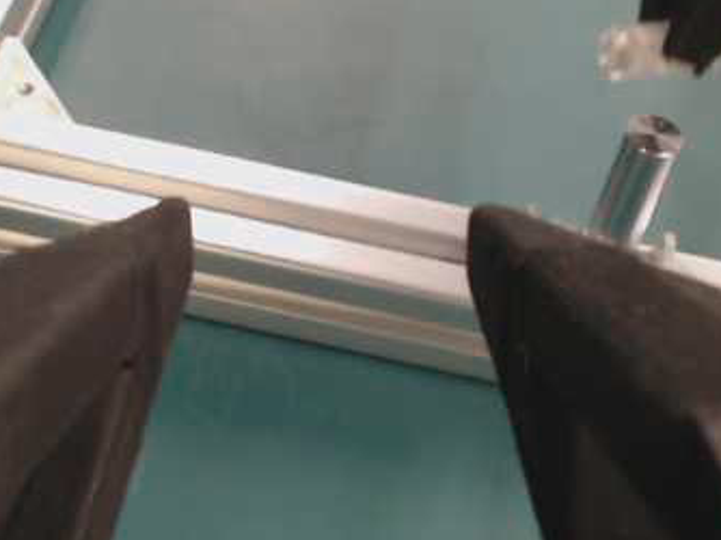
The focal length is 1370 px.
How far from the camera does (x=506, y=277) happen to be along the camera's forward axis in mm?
136

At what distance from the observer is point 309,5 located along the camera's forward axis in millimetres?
426

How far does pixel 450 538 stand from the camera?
12.80 inches

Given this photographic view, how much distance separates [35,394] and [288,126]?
1.001 feet

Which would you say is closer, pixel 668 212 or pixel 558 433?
pixel 558 433

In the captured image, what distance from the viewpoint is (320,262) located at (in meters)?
0.333

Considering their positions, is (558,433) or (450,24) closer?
(558,433)

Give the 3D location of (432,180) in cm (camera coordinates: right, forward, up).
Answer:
(2.0, 38.9, 2.5)

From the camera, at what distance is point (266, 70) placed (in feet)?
1.332

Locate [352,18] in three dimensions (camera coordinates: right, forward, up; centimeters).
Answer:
(-0.2, 42.5, 7.8)

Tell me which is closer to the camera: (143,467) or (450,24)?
(143,467)

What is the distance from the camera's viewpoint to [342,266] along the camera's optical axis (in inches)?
13.12

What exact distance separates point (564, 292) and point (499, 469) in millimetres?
229

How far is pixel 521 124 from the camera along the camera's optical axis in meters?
0.406

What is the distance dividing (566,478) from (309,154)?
0.882 feet

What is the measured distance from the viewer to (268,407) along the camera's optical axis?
0.339 metres

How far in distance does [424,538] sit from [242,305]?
2.84 inches

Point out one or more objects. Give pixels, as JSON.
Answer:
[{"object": "clear upright peg", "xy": [633, 173]}]
